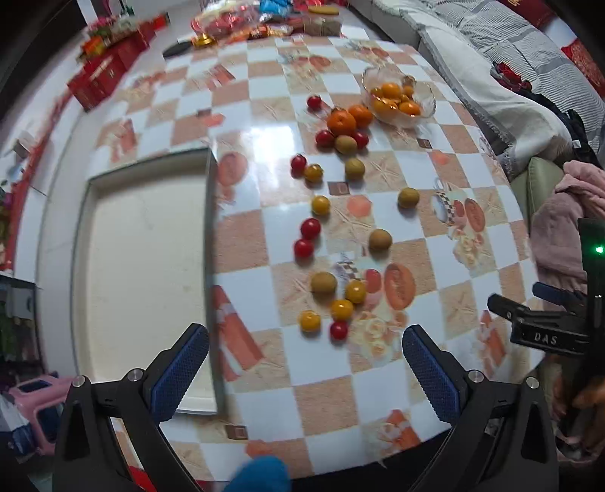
What's the distance from my viewpoint to the spot at (185, 283)? (in centimeters)
21.5 cm
Can you tell how far the spot at (176, 198) is from the camera? (in centimeters)
23.8 cm
Between the spot at (471, 115) and the spot at (207, 447), which is at greater depth?
The spot at (471, 115)
Is distance camera to the spot at (295, 274) smaller than 49 cm?
Yes
The spot at (144, 158) is how far from the spot at (295, 274)? (in centimeters)
27.6 cm
Estimate the camera's range to the spot at (227, 312). (in centimeters)
21.5 cm
Next, the distance between the spot at (176, 198) and the spot at (471, 115). (in centimeters)
56.6 cm
